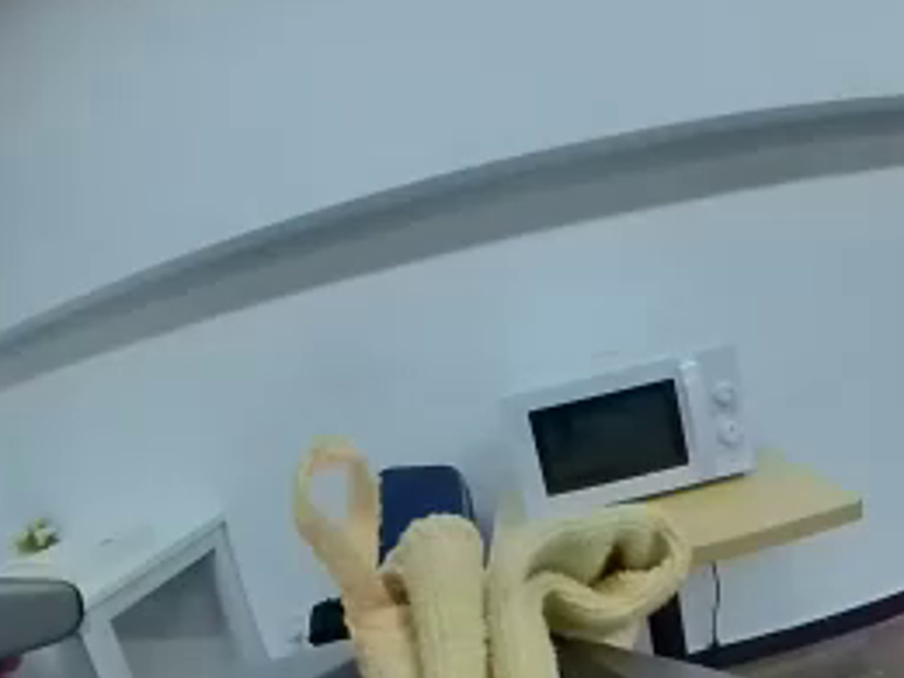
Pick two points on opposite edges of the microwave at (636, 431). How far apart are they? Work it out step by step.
True size ≈ 43.3 cm
Edges: (513, 459), (743, 408)
Size in the image = sqrt((743 - 513)^2 + (459 - 408)^2) = 236 px
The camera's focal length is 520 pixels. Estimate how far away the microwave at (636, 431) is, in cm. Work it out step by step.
Depth = focal length * true size / size in the image = 520 * 43.3 / 236 = 95.4 cm
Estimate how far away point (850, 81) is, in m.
1.02
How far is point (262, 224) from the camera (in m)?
1.20
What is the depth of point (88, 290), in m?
1.26
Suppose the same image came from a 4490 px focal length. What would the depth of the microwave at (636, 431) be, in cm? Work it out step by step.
Depth = focal length * true size / size in the image = 4490 * 43.3 / 236 = 823.8 cm
